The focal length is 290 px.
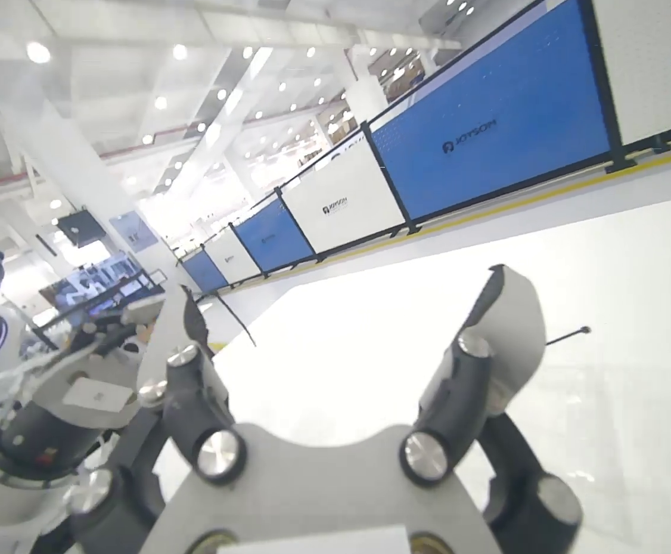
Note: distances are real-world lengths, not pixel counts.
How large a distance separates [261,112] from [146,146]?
2386mm

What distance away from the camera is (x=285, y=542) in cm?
4.7

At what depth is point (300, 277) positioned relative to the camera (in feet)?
10.73

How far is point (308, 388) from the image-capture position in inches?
15.09

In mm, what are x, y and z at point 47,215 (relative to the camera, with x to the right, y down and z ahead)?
(-4375, -943, 3969)

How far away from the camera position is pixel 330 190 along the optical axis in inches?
113.48

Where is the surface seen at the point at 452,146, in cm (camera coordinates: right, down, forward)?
(90.9, -100.7, 207.0)

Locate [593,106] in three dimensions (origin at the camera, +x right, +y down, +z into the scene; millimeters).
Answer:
(1477, -975, 1530)

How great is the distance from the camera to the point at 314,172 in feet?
9.40

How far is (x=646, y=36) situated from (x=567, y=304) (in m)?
1.91

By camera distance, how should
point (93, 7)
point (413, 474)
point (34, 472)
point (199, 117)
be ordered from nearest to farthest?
point (413, 474) < point (34, 472) < point (93, 7) < point (199, 117)

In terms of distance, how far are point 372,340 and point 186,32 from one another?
19.370 feet

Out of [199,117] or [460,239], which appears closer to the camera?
[460,239]

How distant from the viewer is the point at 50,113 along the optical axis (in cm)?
345.5

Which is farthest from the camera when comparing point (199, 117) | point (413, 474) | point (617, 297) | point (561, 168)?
point (199, 117)

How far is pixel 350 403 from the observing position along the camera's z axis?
319 millimetres

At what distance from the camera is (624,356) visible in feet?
0.70

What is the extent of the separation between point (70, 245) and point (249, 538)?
5.58m

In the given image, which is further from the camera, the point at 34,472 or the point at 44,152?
the point at 44,152

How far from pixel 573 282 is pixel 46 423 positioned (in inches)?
19.38

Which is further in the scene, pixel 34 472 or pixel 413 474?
pixel 34 472

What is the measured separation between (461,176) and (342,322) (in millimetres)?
2131

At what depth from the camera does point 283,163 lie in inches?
235.36
